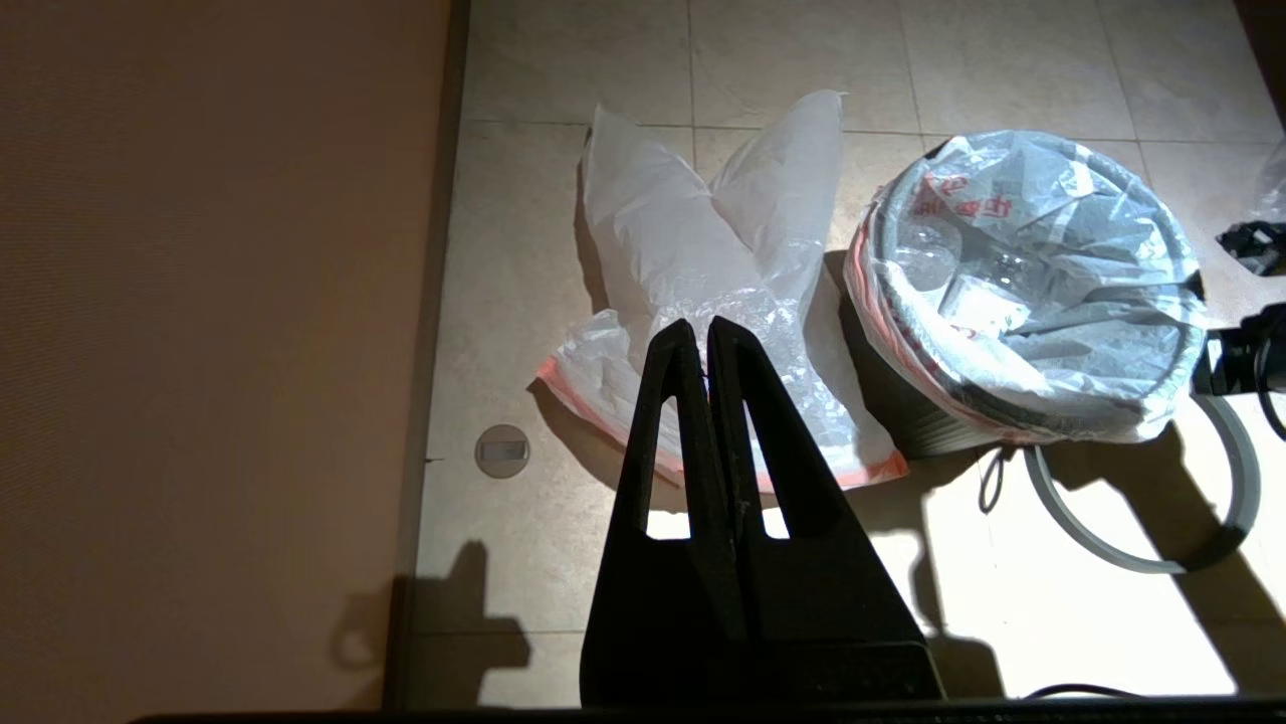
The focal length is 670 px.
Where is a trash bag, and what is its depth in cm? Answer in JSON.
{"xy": [1020, 264], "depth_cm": 65.2}
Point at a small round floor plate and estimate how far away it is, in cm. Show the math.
Position in the image: (502, 450)
Edge pixels: (502, 424), (502, 478)
Size in the image = 478 - 424 = 54 px
True size ≈ 6.1 cm
Depth = focal length * true size / size in the image = 670 * 6.1 / 54 = 75.7 cm
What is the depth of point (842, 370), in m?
0.649
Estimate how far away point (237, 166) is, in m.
0.367
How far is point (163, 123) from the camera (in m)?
0.305
